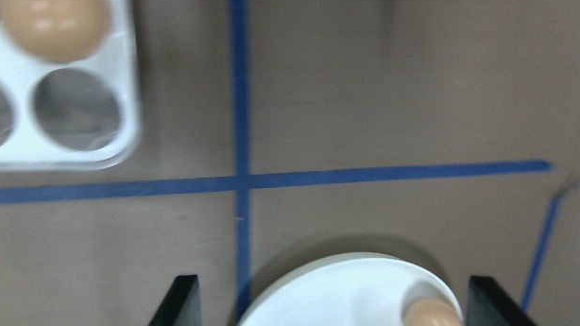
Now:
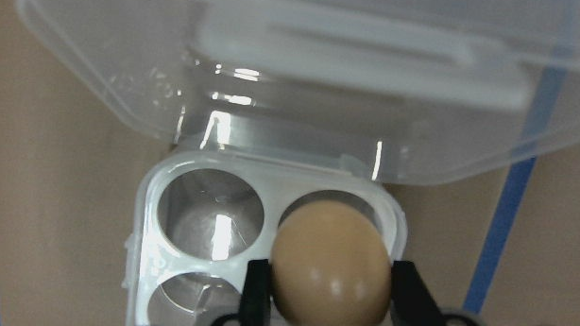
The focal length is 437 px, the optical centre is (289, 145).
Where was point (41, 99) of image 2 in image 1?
out of view
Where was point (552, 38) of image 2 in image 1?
out of view
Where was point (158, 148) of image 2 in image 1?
out of view
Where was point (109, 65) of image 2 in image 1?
out of view
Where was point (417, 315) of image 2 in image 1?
on the gripper
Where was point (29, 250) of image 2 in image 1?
out of view
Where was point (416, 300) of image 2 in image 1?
on the gripper
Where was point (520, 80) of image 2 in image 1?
out of view
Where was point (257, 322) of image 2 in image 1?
on the gripper
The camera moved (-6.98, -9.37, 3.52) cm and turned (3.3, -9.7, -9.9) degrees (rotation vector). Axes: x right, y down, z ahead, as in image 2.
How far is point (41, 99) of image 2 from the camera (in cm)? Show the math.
In image 1: out of view, so can't triangulate
Depth: about 18.1 cm
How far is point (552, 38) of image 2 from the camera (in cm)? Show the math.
In image 1: out of view, so can't triangulate
Depth: about 16.8 cm
